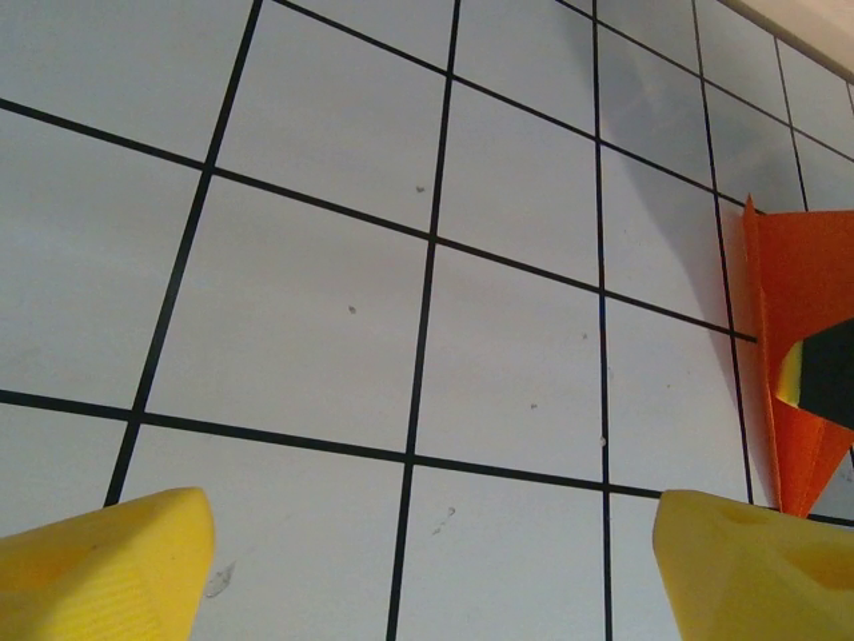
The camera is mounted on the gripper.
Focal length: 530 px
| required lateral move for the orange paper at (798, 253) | right |
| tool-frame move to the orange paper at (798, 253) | right 0.236 m, down 0.036 m, forward 0.251 m |
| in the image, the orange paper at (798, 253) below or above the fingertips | above |
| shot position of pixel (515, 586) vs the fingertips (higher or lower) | lower |
